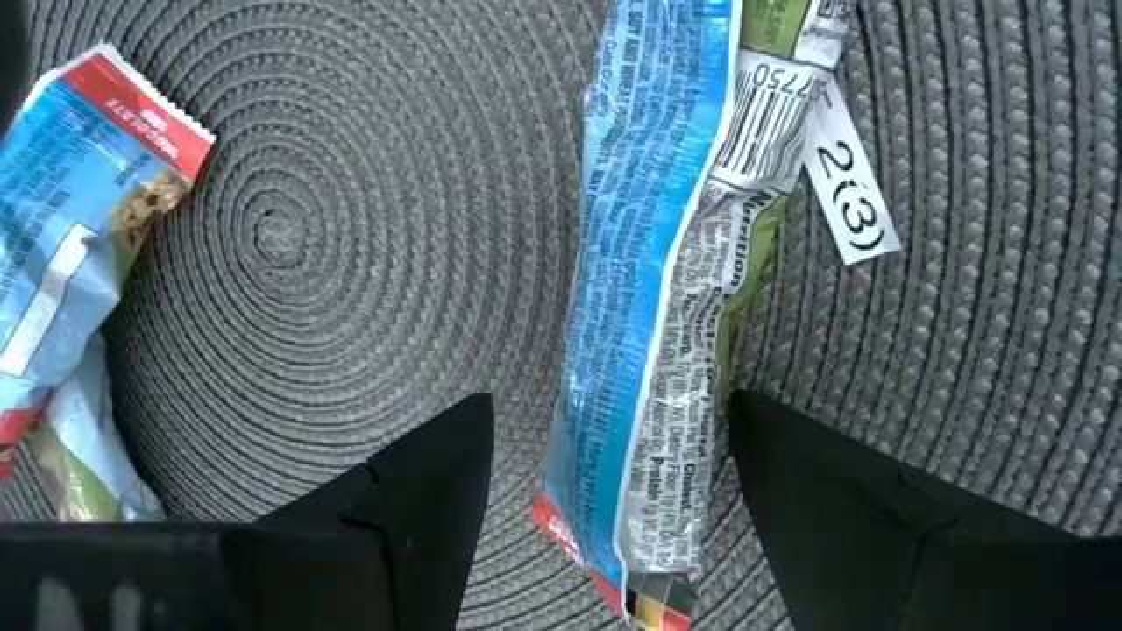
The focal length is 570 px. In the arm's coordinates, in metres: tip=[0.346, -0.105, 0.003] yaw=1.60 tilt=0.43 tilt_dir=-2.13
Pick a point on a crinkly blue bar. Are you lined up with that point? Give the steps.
Crinkly blue bar: at (649, 316)
Spot straight below the gripper: (617, 419)
Gap right in the picture ≈ 0.010 m
Gap up in the picture ≈ 0.022 m
Picture right, in the arm's axes = (cos(yaw), sin(yaw)) = (cos(1.60), sin(1.60)) = (-0.029, 1.000)
Picture up, in the arm's axes = (-sin(yaw), cos(yaw)) = (-1.000, -0.029)
Move = gap right × picture right + gap up × picture up = 0.010 × (-0.029, 1.000) + 0.022 × (-1.000, -0.029) = (-0.022, 0.009) m
Goal = tip + move = (0.346, -0.105) + (-0.022, 0.009) = (0.324, -0.096) m
Distance to move = √((-0.022)² + 0.009²) = 0.024 m
Lined up (within 0.02 m)? 0.024 ≥ 0.02, so no
